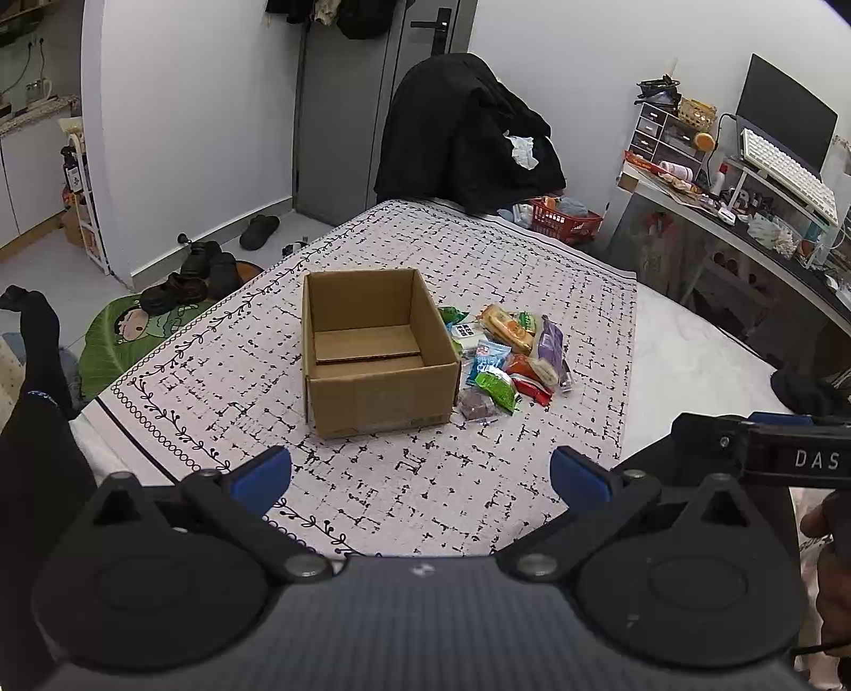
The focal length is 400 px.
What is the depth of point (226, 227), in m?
1.490
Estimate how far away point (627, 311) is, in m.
0.681
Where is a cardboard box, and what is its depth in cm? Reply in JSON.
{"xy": [379, 361], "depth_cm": 51.4}
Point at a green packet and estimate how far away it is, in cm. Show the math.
Location: (492, 380)
Edges: (481, 371), (517, 402)
Size in the image = √((517 − 481)² + (402 − 371)²) = 48 px
Actual size ≈ 5.9 cm
Depth = focal length × actual size / size in the image = 400 × 5.9 / 48 = 49.2 cm
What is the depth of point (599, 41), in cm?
81.2
